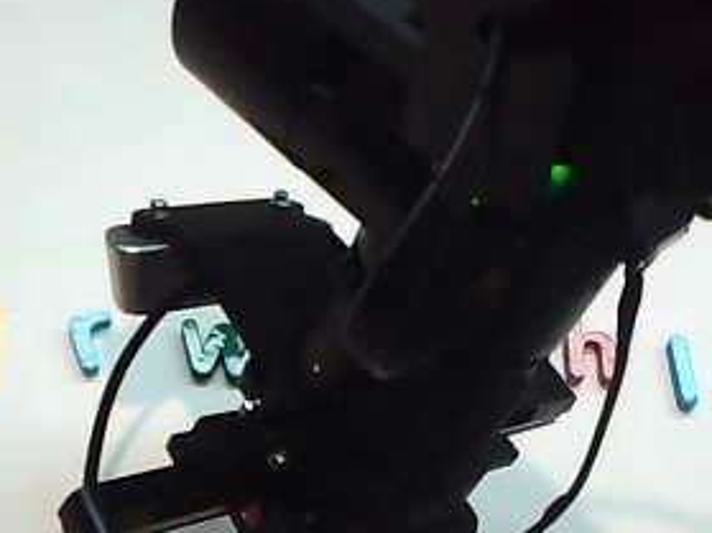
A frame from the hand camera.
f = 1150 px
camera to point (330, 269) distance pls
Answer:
33.7 cm
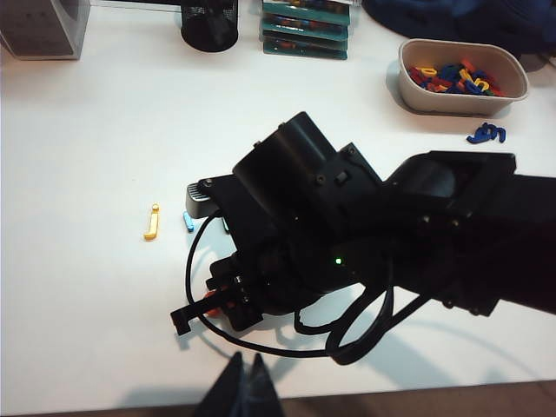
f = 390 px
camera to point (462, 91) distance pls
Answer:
56.8 cm
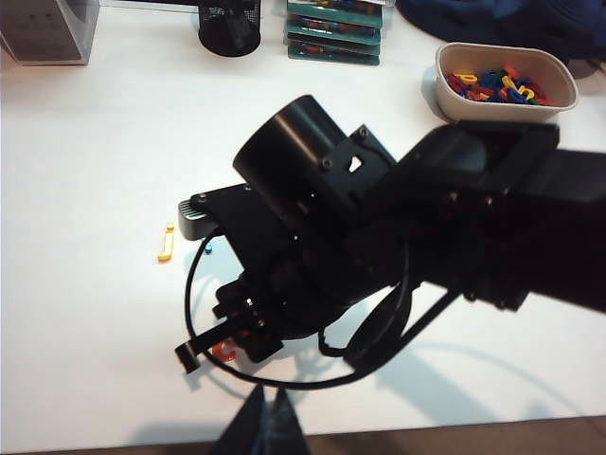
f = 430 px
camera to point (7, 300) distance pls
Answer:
38.5 cm
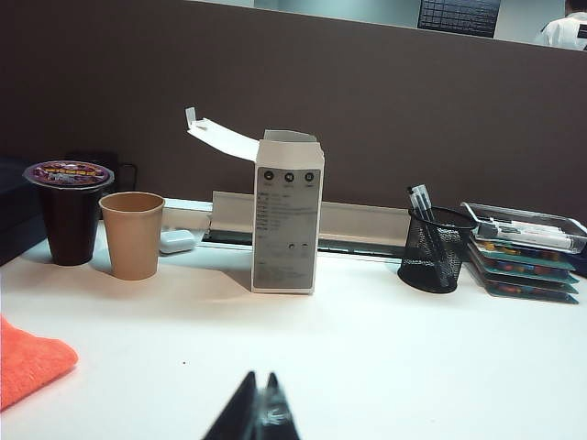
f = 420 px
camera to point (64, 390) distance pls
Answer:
34.2 cm
